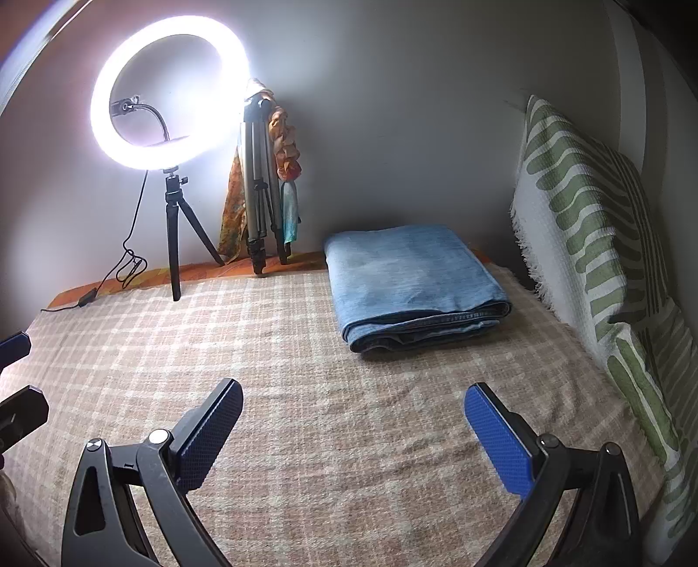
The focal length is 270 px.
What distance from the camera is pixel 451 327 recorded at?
31.2 cm

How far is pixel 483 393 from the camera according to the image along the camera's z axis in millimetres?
93

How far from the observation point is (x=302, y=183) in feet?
1.491

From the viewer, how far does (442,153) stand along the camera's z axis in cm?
46.7

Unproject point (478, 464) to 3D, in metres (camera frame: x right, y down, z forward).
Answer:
(0.115, 0.149, 0.188)

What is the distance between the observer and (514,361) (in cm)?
30.5

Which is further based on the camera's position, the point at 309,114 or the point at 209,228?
the point at 209,228

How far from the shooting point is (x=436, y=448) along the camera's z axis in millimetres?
206

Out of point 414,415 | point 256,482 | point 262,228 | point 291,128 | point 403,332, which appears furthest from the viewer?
point 262,228

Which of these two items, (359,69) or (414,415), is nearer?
(414,415)

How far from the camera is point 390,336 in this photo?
0.297m

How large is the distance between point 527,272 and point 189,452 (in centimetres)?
60.3

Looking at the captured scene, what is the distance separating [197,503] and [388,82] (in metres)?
0.633

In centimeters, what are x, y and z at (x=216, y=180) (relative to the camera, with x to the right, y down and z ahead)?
(-23.9, -21.0, 40.8)

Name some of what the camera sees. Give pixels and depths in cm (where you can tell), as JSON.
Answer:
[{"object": "checked blanket", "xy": [331, 436], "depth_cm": 22.0}, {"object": "silver tripod", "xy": [259, 187], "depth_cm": 38.8}, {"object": "orange scarf", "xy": [285, 144], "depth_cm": 35.7}, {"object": "lit ring light", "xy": [170, 91]}, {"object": "folded pants", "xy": [415, 283], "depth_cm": 36.0}, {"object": "green-and-white patterned pillow", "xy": [589, 244]}]

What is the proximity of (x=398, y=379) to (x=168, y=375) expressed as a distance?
27.2cm

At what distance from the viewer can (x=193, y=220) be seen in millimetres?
400

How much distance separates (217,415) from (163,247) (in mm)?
499
